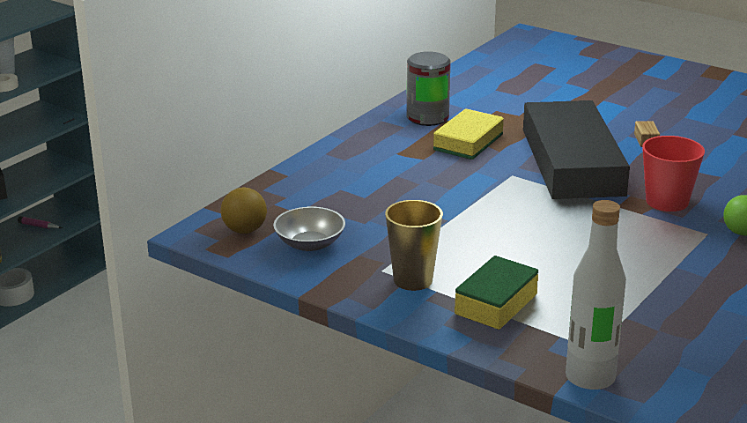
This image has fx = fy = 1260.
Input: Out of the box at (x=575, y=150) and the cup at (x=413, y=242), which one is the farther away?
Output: the box
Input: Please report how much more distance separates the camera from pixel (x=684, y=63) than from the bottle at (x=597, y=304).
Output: 97 centimeters
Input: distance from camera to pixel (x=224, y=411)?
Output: 221 centimeters
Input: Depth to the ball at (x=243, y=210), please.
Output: 179 centimeters
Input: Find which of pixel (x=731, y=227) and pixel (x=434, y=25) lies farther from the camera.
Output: pixel (x=434, y=25)
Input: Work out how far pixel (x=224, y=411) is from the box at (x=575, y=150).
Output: 77 centimeters
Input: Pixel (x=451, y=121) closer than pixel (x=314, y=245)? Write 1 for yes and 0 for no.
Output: 0
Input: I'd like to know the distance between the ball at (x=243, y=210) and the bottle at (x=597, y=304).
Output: 57 centimeters
